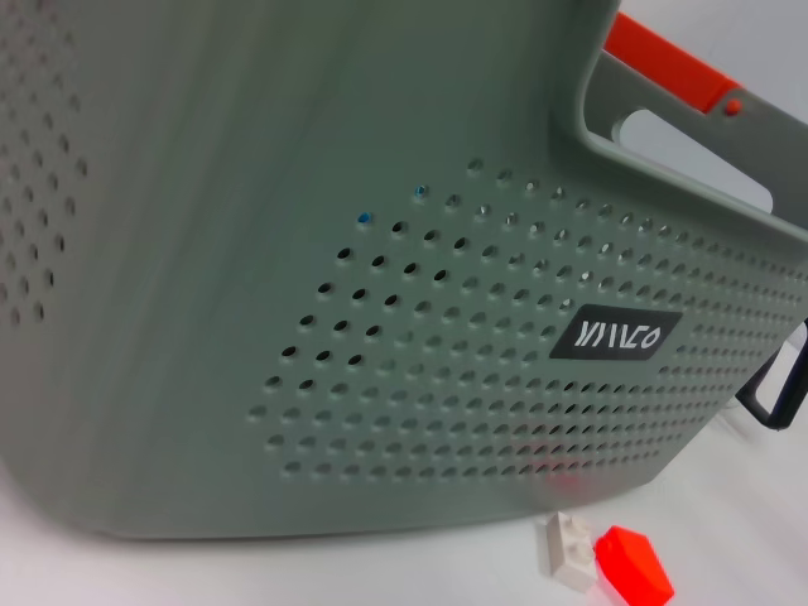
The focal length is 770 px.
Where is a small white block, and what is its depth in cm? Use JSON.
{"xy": [573, 568], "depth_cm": 30.6}
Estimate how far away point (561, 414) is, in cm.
27.2
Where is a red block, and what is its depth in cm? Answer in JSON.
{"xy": [633, 568], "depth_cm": 32.0}
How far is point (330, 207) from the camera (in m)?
0.167
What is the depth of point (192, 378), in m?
0.183
